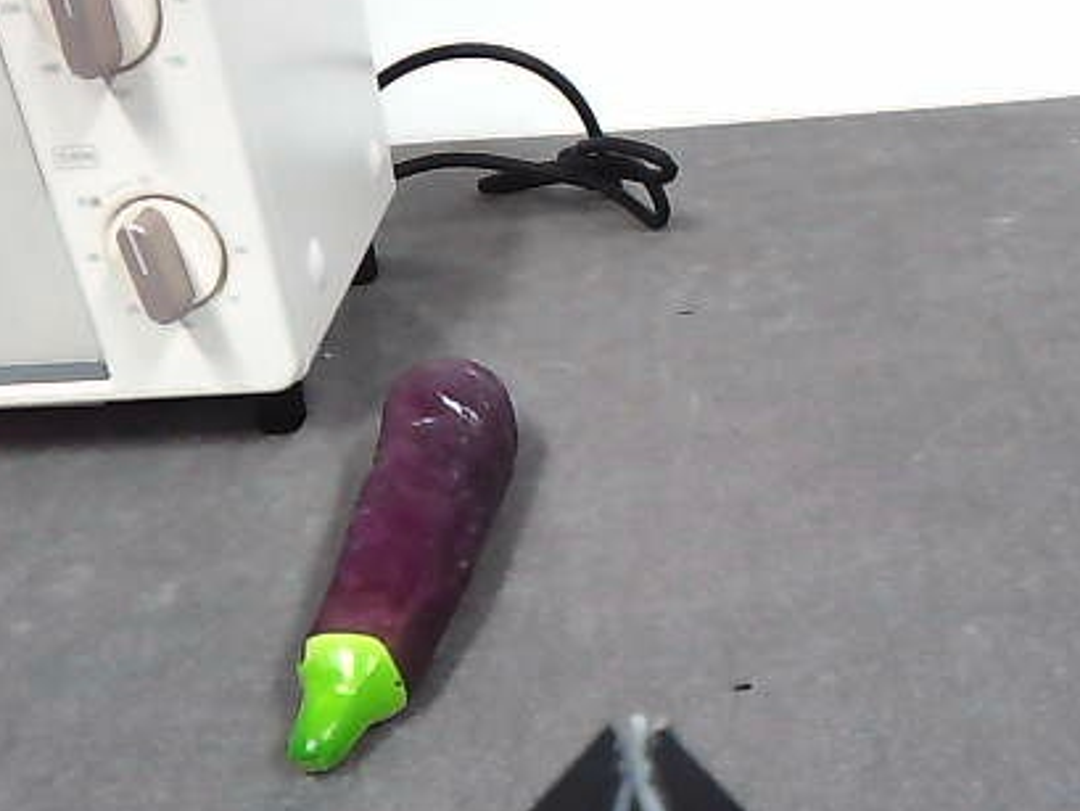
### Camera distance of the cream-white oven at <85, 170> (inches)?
Approximately 14.3 in.

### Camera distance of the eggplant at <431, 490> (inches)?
Approximately 13.4 in.

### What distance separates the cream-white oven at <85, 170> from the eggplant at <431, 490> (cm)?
Approximately 14.9 cm.

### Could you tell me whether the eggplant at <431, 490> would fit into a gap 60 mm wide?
Yes.

